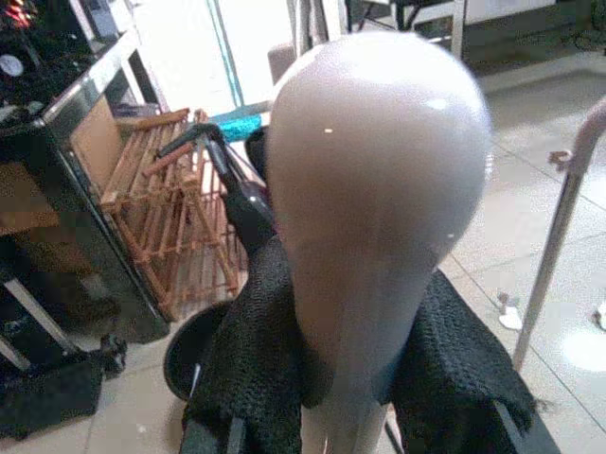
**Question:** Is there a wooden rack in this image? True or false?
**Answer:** true

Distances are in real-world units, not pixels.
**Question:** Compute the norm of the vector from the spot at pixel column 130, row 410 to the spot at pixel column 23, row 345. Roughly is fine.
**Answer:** 13 inches

